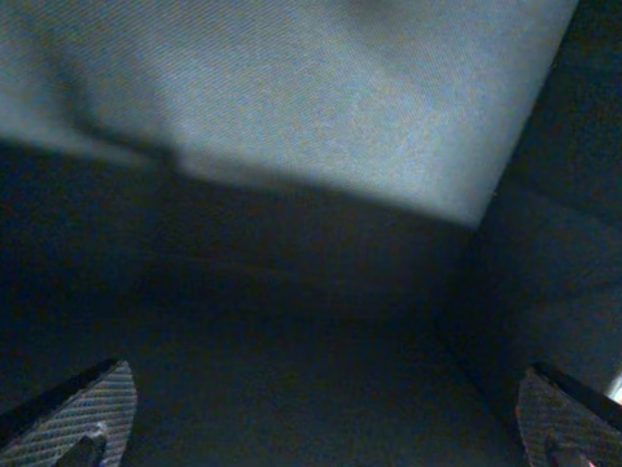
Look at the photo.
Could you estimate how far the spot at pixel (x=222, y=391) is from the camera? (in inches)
5.2 in
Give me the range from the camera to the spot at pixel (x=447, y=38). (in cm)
14.1 cm
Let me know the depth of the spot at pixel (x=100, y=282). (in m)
0.152 m
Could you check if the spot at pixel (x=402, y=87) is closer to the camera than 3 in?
No
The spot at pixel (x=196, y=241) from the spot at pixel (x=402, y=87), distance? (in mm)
91 mm
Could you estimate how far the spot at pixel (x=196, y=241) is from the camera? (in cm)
15.3 cm
